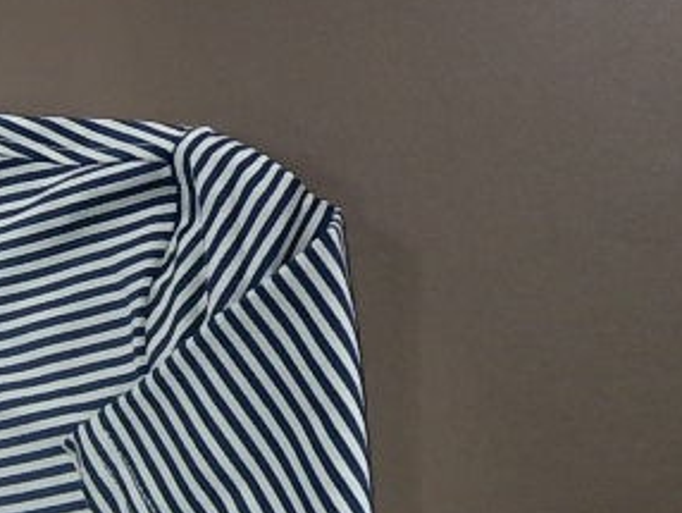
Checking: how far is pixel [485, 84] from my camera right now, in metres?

0.341 m

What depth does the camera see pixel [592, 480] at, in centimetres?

31.0 cm

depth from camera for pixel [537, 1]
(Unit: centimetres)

34.1 cm

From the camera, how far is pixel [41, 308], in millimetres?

374 mm

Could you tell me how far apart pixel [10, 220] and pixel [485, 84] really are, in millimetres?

171 mm

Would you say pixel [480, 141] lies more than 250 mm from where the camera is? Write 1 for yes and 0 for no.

1

